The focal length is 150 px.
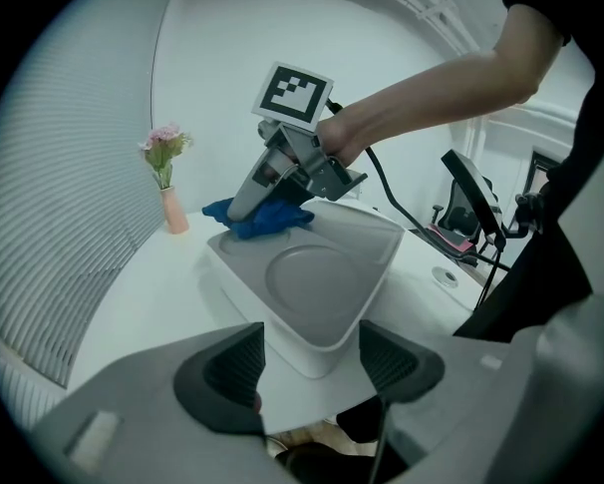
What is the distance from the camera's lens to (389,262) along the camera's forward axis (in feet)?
0.481

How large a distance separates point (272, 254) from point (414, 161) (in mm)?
1981

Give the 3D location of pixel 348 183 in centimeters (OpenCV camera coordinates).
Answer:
(5.8, -7.4, 17.7)

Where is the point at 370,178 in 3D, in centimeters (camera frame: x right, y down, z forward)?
(65.6, -62.6, 132.1)

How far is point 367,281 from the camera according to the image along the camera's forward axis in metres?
0.124

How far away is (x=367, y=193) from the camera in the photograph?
4.600 ft

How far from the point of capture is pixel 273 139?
5.28 inches

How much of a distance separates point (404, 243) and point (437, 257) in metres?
0.092

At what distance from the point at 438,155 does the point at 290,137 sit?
2408 mm

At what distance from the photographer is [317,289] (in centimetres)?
11.6

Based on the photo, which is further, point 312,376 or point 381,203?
point 381,203

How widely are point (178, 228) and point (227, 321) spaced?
1.139ft

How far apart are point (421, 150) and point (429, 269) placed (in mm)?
1863

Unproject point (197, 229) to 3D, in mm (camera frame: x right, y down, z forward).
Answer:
(-301, -39, 389)

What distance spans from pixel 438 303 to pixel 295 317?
0.834 ft

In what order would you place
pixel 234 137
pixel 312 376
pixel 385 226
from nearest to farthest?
pixel 312 376
pixel 385 226
pixel 234 137

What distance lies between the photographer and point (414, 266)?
0.266 metres

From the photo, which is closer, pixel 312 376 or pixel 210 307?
pixel 312 376

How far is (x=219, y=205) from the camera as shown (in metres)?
0.190

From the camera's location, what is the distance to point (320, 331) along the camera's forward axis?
3.42 inches

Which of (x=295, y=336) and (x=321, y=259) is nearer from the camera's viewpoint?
(x=295, y=336)

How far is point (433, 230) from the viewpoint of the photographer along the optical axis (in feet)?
3.768

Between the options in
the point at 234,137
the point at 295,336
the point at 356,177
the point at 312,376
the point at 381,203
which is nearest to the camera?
the point at 295,336
